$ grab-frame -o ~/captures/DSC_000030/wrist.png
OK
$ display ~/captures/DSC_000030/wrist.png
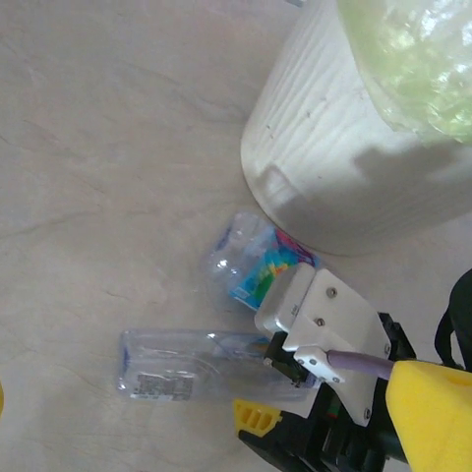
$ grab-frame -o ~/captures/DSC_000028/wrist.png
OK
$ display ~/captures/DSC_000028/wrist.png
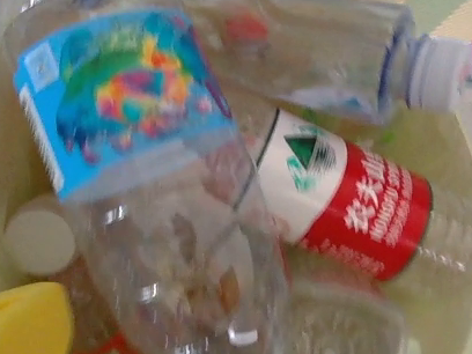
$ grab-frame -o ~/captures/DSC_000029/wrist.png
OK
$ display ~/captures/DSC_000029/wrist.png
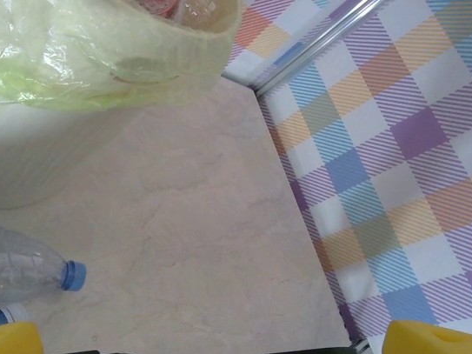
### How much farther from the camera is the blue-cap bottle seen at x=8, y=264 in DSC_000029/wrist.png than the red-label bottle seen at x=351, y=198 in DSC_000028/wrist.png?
8.7 cm.

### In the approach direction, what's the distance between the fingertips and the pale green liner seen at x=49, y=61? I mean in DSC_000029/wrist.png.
13.3 cm.

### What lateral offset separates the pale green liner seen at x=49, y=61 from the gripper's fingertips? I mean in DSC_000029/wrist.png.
8.7 cm to the left.

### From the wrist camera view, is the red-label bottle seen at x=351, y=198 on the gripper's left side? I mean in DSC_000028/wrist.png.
Nope.

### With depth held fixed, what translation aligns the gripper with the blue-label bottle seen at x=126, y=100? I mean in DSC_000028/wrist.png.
4.7 cm to the left; 1.8 cm up.

